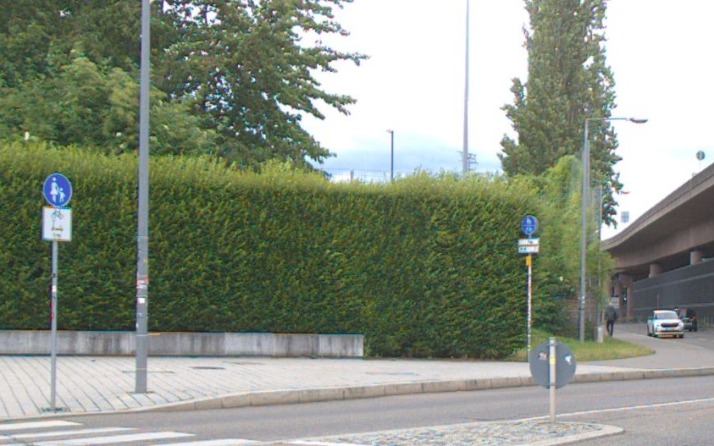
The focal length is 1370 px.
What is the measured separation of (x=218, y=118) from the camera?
122 ft

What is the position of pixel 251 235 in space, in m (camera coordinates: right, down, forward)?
(-2.26, 0.28, 29.62)

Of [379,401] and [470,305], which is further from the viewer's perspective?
[470,305]

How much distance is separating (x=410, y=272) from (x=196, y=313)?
4928 millimetres

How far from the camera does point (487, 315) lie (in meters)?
31.5

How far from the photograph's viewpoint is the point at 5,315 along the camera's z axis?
92.4 feet

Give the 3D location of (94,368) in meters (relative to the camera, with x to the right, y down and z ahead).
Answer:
(-4.64, 2.46, 24.46)

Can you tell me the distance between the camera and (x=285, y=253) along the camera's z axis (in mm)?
29889

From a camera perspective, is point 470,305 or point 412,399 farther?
point 470,305

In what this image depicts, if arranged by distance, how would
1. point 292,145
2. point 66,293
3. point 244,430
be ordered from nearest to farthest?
point 244,430
point 66,293
point 292,145

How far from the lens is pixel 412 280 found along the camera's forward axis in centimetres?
3085

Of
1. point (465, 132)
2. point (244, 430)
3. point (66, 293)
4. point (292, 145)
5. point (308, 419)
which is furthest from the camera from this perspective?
point (465, 132)

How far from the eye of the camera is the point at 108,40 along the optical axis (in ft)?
115

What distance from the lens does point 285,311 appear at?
2986 centimetres

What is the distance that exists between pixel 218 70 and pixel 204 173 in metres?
3.77

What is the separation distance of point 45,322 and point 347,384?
9.02 metres

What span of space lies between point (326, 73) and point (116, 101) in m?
8.74

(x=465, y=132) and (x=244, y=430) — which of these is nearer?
(x=244, y=430)

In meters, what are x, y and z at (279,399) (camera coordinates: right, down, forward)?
(-1.17, 2.52, 20.41)

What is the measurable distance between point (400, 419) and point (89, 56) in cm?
1818

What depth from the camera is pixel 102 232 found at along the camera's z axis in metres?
28.6

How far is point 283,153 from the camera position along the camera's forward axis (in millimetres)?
33818

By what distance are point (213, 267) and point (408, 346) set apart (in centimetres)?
531
